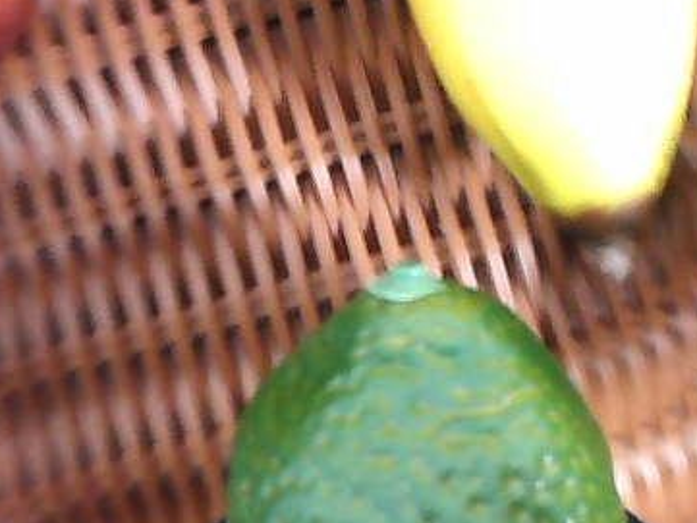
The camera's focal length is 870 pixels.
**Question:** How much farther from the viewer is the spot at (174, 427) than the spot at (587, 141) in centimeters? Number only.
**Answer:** 4.3

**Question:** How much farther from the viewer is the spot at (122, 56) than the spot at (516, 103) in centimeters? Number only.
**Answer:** 3.6

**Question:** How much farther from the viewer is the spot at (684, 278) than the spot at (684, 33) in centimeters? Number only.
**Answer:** 3.4

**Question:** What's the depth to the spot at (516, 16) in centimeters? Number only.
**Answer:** 11.0

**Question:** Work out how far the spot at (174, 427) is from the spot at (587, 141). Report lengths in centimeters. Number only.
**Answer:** 8.8

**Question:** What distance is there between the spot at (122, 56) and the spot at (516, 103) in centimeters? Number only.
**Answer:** 6.9

